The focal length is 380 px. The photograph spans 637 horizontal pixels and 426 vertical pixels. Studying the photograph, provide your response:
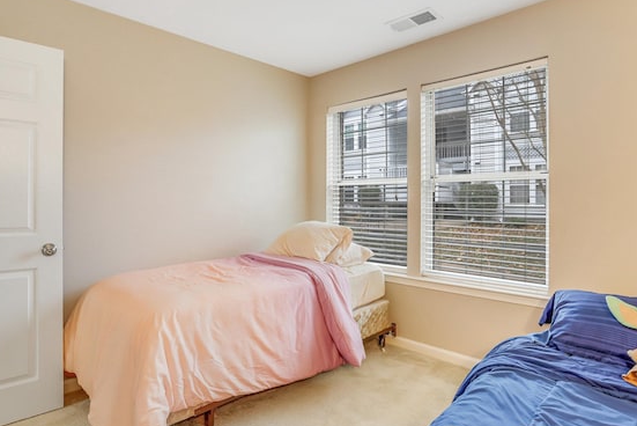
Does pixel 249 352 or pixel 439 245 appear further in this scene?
pixel 439 245

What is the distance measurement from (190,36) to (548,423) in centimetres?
335

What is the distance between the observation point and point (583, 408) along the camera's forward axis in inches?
46.9

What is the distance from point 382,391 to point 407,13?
2.63 m

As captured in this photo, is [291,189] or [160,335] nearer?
[160,335]

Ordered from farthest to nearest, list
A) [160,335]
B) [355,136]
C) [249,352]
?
[355,136], [249,352], [160,335]

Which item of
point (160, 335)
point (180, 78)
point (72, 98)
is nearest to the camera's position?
point (160, 335)

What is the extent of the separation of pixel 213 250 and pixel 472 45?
8.80 ft

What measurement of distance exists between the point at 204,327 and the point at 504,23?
112 inches

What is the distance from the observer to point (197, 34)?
3.05 meters

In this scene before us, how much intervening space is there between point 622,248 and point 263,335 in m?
2.19

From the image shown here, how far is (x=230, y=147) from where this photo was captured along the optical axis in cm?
344

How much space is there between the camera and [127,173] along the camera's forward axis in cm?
283

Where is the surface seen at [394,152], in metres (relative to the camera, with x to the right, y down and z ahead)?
(0.71, -0.56, 3.48)

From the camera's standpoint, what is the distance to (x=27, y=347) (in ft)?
7.40

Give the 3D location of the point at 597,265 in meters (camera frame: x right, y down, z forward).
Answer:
(1.73, 0.33, 2.30)

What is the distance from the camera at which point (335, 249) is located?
10.2 feet

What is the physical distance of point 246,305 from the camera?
217cm

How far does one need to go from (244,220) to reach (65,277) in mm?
1471

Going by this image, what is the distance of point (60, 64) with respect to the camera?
2.37 meters

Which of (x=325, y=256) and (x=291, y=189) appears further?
(x=291, y=189)

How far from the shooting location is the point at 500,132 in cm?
280

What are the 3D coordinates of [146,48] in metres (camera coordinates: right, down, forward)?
(-1.32, -1.26, 2.91)
